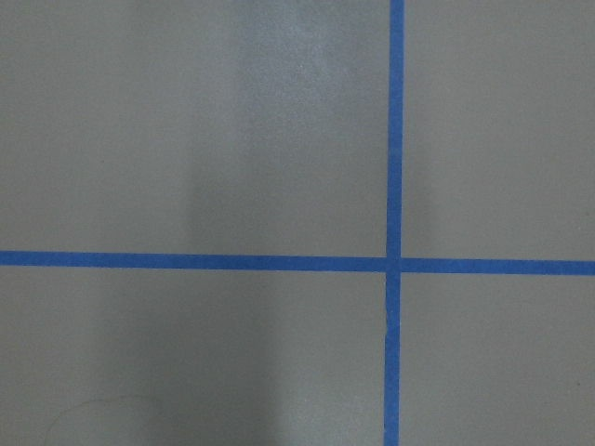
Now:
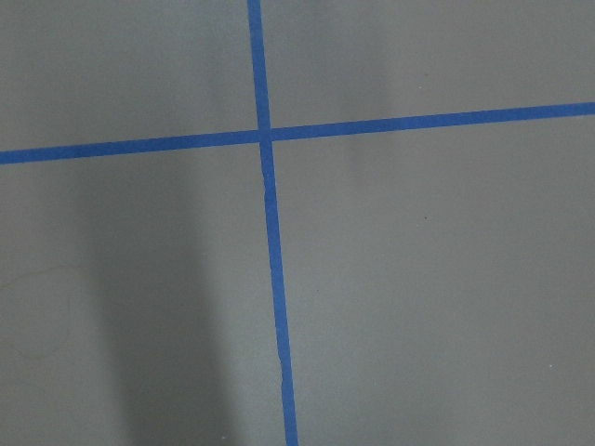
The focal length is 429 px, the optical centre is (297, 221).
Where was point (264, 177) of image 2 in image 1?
[387, 314]
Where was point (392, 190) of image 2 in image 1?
[541, 347]
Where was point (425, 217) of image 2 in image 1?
[578, 385]
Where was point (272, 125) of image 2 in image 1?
[403, 255]
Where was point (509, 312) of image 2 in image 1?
out of view
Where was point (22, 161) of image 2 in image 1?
[111, 265]
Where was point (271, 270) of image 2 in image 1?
[384, 430]
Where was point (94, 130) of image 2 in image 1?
[198, 238]
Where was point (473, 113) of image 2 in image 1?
out of view
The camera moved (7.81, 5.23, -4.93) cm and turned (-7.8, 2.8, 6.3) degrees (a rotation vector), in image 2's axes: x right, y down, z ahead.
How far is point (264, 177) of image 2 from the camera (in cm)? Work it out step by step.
Match in image 1: (387, 314)
Lens distortion: small
With the camera's turn undone = (387, 314) rotated by (7.8, -2.8, -6.3) degrees = (370, 245)
Shift in x = 370 − 264 = 106 px
Pixels from centre = 370 − 297 = 73 px
Depth = (focal length × move right − pixels from centre × move ahead) ÷ shift = (429 × 7.81 − 73 × (-4.93)) ÷ 106 = (3350.49 − (-359.89)) ÷ 106 = 3710.38 ÷ 106 = 35.0 cm
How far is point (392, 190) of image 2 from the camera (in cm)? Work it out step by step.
Match in image 1: (541, 347)
Lens distortion: small
With the camera's turn undone = (541, 347) rotated by (7.8, -2.8, -6.3) degrees = (517, 259)
Shift in x = 517 − 392 = 125 px
Pixels from centre = 517 − 297 = 220 px
Depth = (focal length × move right − pixels from centre × move ahead) ÷ shift = (429 × 7.81 − 220 × (-4.93)) ÷ 125 = (3350.49 − (-1084.6)) ÷ 125 = 4435.09 ÷ 125 = 35.5 cm
